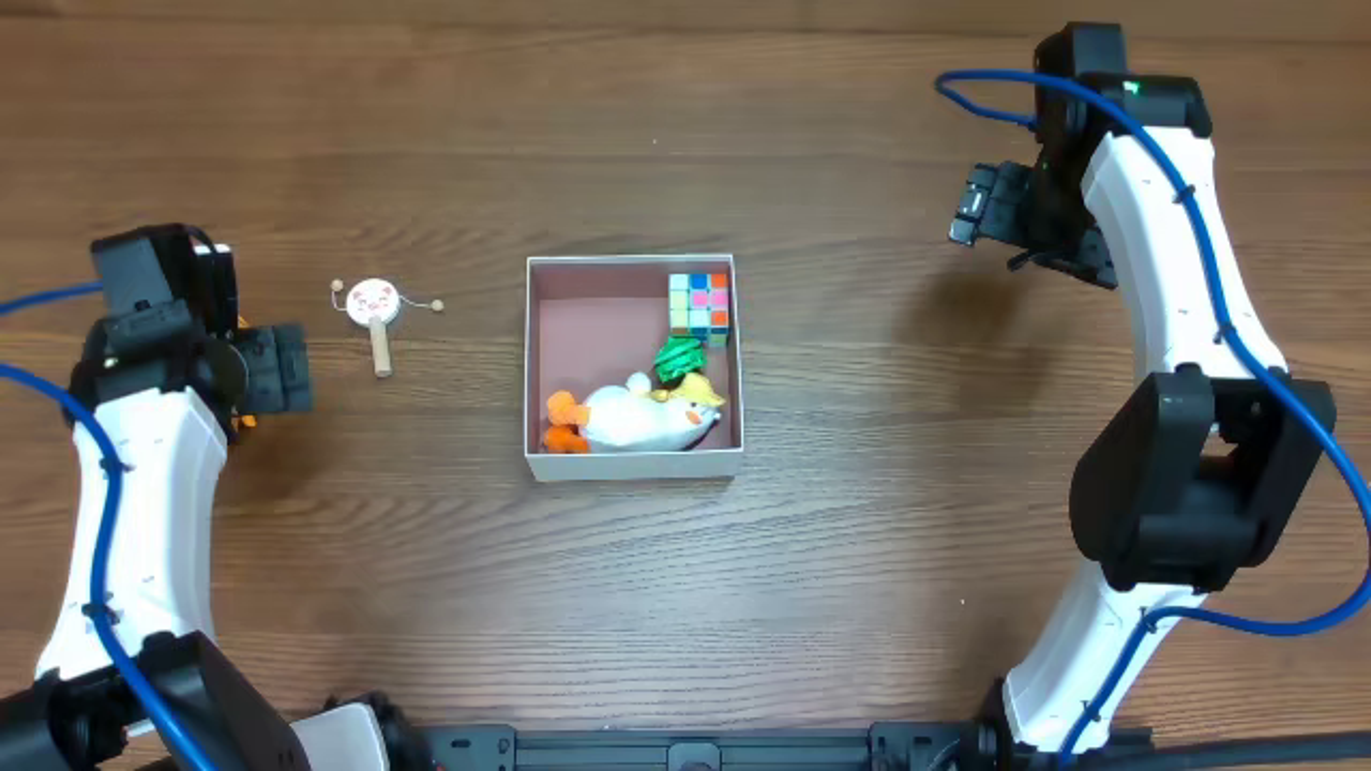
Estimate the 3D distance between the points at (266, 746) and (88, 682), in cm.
7.8
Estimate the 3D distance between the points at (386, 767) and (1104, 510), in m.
0.49
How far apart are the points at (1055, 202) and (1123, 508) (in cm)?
27.3
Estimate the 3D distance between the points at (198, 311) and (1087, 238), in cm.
65.3
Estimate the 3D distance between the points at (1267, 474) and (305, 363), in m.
0.66
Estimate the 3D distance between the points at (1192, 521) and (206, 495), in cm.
52.9
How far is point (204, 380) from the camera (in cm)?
56.3
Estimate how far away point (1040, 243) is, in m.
0.77
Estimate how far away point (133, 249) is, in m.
0.60
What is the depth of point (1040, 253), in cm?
78.3
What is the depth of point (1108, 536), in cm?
53.2
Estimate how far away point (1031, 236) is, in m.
0.77
